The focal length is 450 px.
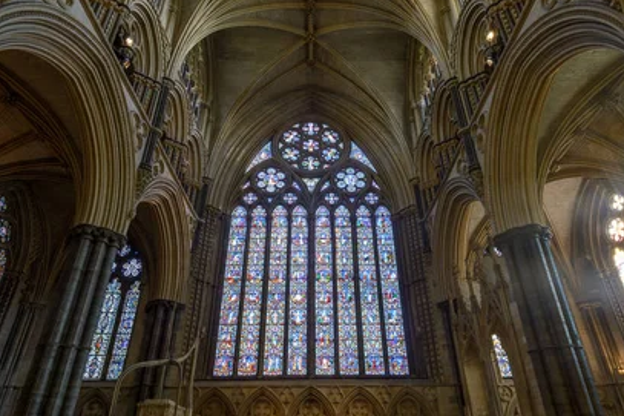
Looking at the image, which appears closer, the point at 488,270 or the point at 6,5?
the point at 6,5

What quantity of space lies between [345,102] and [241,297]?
31.0ft

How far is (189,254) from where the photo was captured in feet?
46.8

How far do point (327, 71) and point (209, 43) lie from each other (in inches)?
193

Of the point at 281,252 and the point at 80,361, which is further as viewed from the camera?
the point at 281,252

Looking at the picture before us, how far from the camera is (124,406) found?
1187 centimetres

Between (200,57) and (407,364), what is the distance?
1283 cm

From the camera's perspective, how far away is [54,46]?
7748 millimetres

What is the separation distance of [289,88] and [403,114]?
5137 millimetres

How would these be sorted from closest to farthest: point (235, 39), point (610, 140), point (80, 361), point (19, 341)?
point (80, 361), point (610, 140), point (19, 341), point (235, 39)

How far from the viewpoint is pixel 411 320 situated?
14.7m

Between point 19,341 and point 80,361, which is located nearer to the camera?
point 80,361

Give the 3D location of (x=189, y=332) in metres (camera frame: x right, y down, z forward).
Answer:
(-3.76, 3.79, 13.80)

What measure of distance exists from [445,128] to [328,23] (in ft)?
21.8

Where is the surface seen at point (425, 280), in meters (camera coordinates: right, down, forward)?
(3.65, 2.30, 14.45)

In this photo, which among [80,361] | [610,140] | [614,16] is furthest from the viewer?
[610,140]

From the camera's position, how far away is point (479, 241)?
44.7 feet

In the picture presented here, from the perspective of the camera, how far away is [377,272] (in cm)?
1597

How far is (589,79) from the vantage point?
9.28 metres

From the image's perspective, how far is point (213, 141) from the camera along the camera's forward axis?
1738cm

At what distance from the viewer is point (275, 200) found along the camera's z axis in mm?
17933

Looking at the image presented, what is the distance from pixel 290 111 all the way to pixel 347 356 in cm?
1070

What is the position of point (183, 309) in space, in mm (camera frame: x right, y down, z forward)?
(-3882, 3038, 13555)
